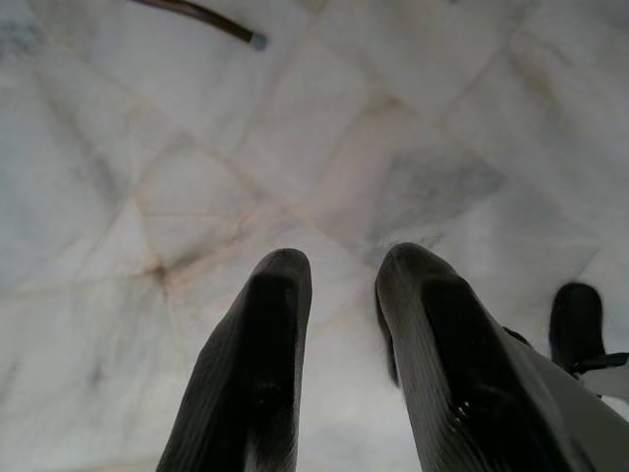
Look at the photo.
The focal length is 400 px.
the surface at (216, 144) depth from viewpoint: 68.6 centimetres
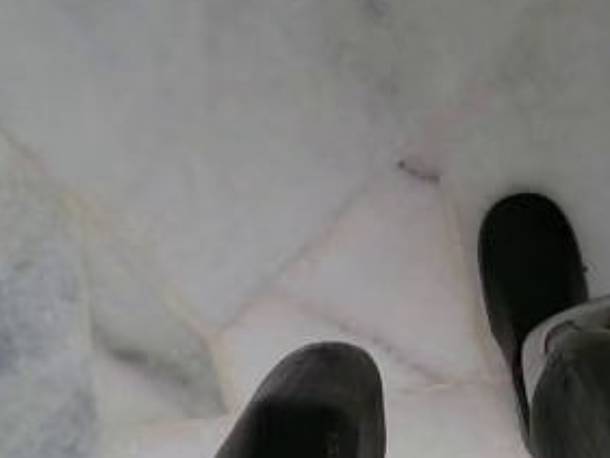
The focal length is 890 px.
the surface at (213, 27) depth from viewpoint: 65.4 centimetres
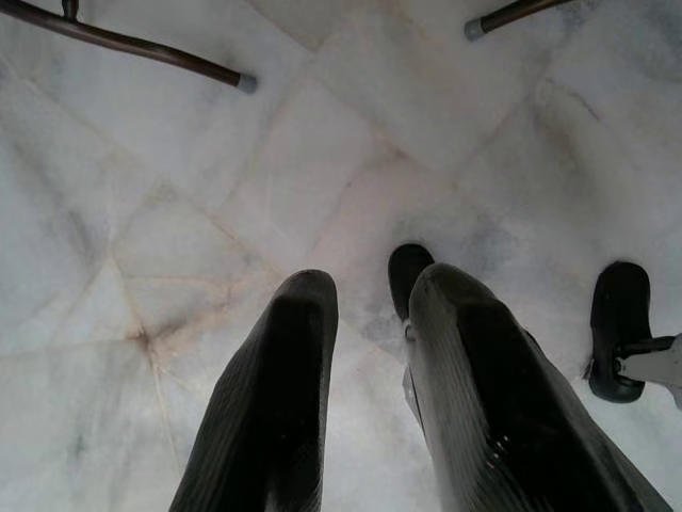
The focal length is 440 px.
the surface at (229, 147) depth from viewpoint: 65.4 centimetres
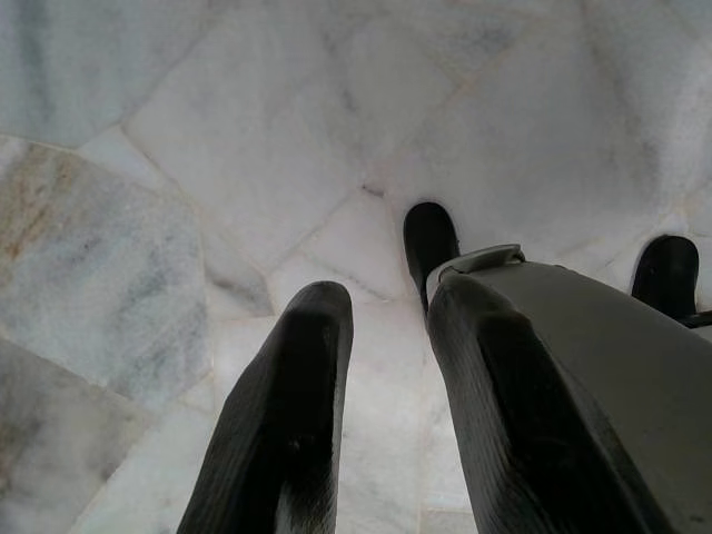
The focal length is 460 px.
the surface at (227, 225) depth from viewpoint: 65.2 centimetres
